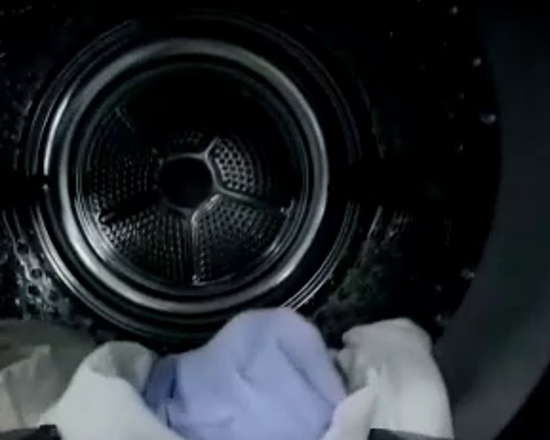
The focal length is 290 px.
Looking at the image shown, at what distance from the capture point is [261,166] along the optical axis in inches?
20.58

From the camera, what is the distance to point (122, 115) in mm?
475

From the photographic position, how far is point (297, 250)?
52.0 cm

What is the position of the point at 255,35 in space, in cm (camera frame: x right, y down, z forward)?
(-1.9, -29.9, 45.5)

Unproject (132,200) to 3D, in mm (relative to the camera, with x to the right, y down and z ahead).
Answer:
(-256, -44, 492)

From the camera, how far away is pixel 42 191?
0.414 m

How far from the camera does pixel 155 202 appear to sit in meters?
0.500

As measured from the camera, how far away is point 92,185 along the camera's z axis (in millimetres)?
469

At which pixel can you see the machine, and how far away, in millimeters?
(185,181), 510 millimeters

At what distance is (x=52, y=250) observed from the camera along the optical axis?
0.413 metres

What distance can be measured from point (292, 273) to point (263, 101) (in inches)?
11.82

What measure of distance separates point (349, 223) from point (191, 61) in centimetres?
38.1

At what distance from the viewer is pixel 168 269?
0.500 meters

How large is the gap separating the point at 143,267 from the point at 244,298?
0.650ft

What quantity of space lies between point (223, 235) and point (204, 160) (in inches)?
5.38
